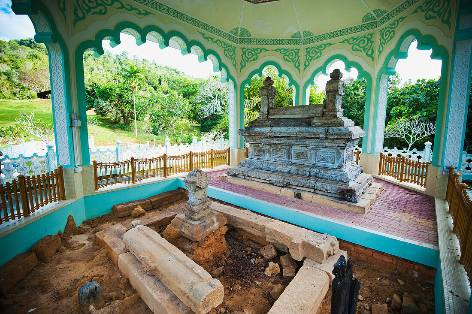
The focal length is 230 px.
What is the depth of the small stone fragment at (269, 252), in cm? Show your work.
Edge pixels: (261, 254), (275, 248)
Real span ≈ 27.9 cm
Span in the image = √((275 - 261)² + (254 - 248)²) = 15 px
Distance = focal length · real span / span in the image = 230 · 27.9 / 15 = 427.8 cm
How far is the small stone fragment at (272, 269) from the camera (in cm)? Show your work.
Edge pixels: (264, 271), (280, 271)
Real span ≈ 25.8 cm
Span in the image = 280 - 264 = 16 px
Distance = focal length · real span / span in the image = 230 · 25.8 / 16 = 370.9 cm
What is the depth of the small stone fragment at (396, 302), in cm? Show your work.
Edge pixels: (395, 294), (394, 309)
Real span ≈ 20.2 cm
Span in the image = √((395 - 394)² + (309 - 294)²) = 15 px
Distance = focal length · real span / span in the image = 230 · 20.2 / 15 = 309.7 cm
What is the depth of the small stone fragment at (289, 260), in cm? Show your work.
Edge pixels: (280, 261), (295, 261)
Real span ≈ 25.3 cm
Span in the image = 295 - 280 = 15 px
Distance = focal length · real span / span in the image = 230 · 25.3 / 15 = 387.9 cm
